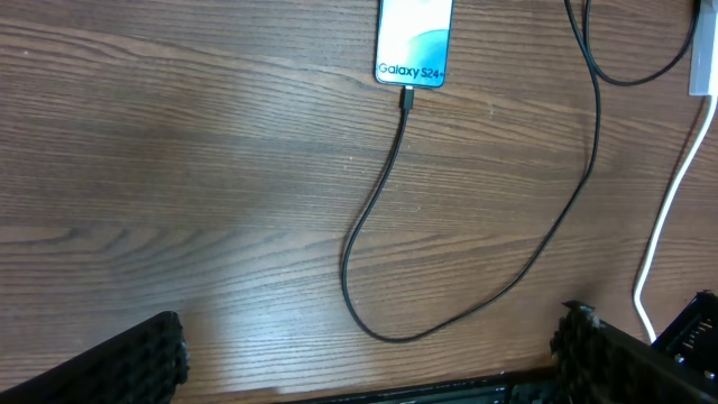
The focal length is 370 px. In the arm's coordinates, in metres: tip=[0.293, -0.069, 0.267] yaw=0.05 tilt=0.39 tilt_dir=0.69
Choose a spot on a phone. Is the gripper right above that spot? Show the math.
Phone: at (415, 20)
Going straight down, the gripper lands at: (268, 175)
Offset right in the picture: about 0.144 m
Offset up in the picture: about 0.147 m
Picture right, in the arm's axes = (cos(yaw), sin(yaw)) = (cos(0.05), sin(0.05)) = (0.999, 0.050)
Picture up, in the arm's axes = (-sin(yaw), cos(yaw)) = (-0.050, 0.999)
Move = offset right * picture right + offset up * picture up = 0.144 * (0.999, 0.050) + 0.147 * (-0.050, 0.999) = (0.137, 0.154) m
Goal = tip + move = (0.293, -0.069) + (0.137, 0.154) = (0.430, 0.085) m
Distance to move = sqrt(0.137^2 + 0.154^2) = 0.206 m
Lined up (within 0.02 m)? 0.206 >= 0.02, so no
